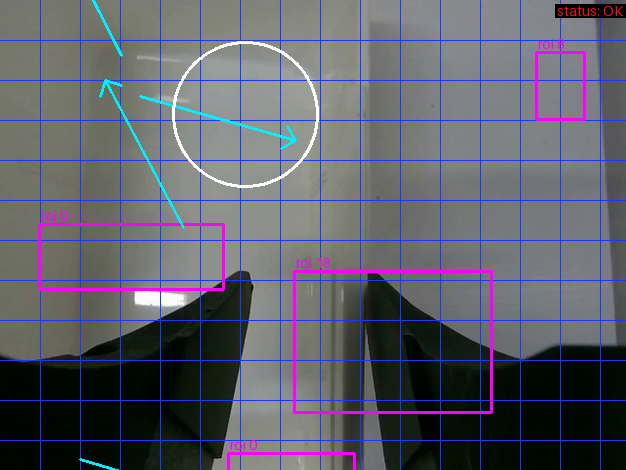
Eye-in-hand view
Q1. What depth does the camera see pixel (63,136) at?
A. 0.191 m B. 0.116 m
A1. A

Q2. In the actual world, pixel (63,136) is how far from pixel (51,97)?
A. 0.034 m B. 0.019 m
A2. B

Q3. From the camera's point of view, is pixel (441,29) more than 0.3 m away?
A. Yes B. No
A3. B

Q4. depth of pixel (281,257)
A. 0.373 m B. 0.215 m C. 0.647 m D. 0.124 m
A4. B

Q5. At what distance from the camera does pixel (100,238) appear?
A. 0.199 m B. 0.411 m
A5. A

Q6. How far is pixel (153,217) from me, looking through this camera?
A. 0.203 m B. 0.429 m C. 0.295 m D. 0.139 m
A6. A

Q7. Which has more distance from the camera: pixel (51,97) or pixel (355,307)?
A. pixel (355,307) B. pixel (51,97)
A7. B

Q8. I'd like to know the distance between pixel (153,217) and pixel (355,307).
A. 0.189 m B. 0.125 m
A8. B

